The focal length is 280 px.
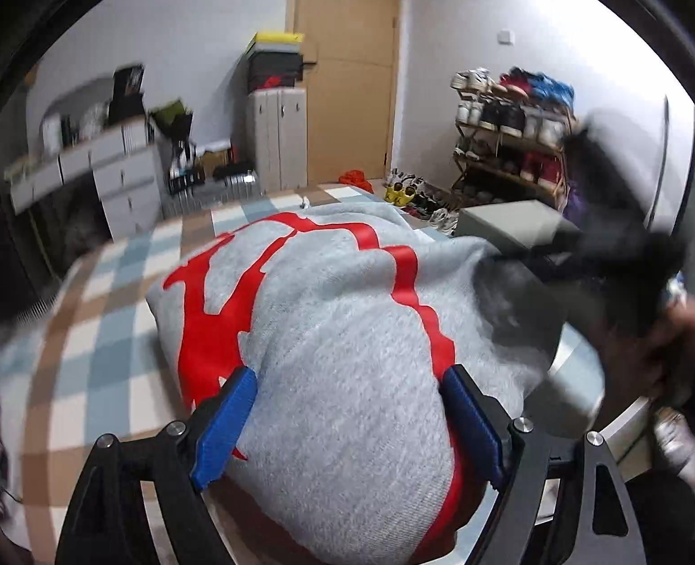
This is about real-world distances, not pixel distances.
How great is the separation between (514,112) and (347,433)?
55.99 inches

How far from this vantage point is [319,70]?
1.450m

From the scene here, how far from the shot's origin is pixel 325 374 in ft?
0.336

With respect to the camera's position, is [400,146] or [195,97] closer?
[195,97]

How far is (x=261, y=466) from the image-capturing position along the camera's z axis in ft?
0.270

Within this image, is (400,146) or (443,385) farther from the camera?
(400,146)

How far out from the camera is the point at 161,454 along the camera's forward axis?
0.053m

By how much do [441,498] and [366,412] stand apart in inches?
1.62

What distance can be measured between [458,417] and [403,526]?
1.75 inches

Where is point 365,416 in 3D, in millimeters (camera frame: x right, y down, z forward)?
(6, 46, 88)

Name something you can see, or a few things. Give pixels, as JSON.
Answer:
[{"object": "grey sweatshirt", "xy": [340, 353]}]

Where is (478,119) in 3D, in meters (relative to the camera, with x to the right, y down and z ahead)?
(0.652, -0.827, 1.107)

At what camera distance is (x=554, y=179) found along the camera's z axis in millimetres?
899

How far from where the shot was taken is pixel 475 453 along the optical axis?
7.2cm

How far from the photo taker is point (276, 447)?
0.281 feet

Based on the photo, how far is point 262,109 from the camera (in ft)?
3.617

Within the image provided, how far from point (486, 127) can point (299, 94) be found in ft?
3.006

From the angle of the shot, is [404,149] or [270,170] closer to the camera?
[270,170]
